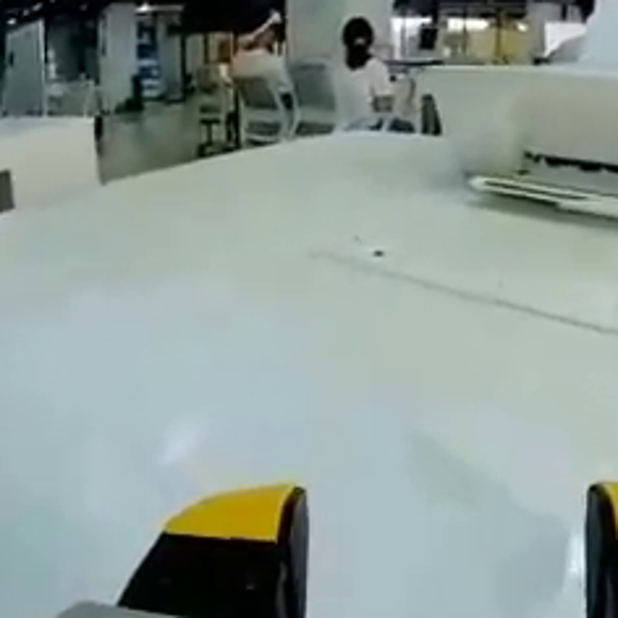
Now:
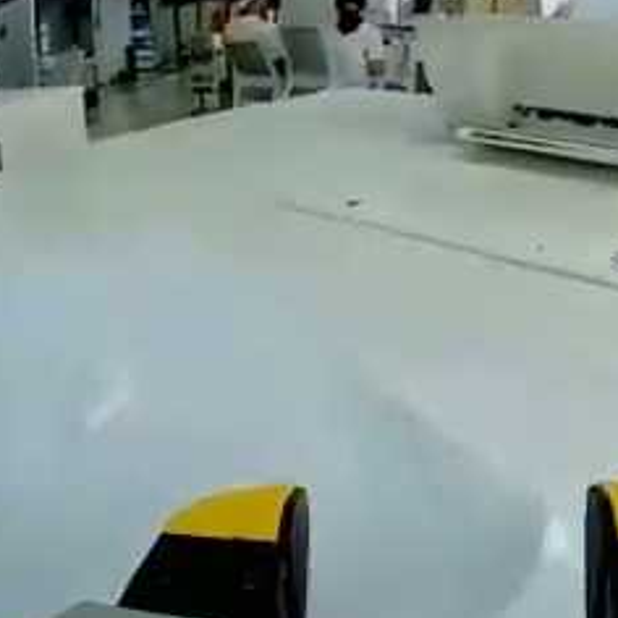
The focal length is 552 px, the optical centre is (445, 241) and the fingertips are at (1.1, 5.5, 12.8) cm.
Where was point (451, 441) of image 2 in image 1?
[469, 476]
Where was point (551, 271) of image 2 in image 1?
[561, 318]
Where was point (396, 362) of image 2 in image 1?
[417, 406]
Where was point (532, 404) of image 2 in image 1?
[546, 443]
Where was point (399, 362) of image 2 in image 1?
[420, 406]
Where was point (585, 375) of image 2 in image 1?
[594, 416]
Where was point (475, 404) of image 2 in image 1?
[493, 444]
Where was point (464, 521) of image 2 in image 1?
[480, 550]
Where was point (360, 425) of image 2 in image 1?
[379, 461]
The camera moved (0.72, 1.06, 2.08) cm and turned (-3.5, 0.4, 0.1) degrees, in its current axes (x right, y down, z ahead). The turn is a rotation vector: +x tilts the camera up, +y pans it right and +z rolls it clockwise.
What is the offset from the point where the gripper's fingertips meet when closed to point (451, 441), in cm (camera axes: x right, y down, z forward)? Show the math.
Match in image 1: (469, 476)
Lens distortion: too large to triangulate
Depth: about 17.5 cm
Right of the camera: about 0.2 cm
Down from the camera: about 6.6 cm
Offset = (right, down, depth) - fingertips = (0.2, 6.6, 17.5) - (1.1, 5.5, 12.8) = (-0.9, 1.1, 4.7) cm
Between the fingers? no
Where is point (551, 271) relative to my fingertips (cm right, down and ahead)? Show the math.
Match in image 1: (561, 318)
Lens distortion: too large to triangulate
Depth: about 30.2 cm
Right of the camera = (x - centre x) * depth / focal length = (551 - 445) * 30.2 / 552 = 5.8 cm
Down from the camera = (y - centre y) * depth / focal length = (271 - 241) * 30.2 / 552 = 1.6 cm
Offset = (right, down, depth) - fingertips = (5.8, 1.6, 30.2) - (1.1, 5.5, 12.8) = (4.7, -3.9, 17.4) cm
Between the fingers? no
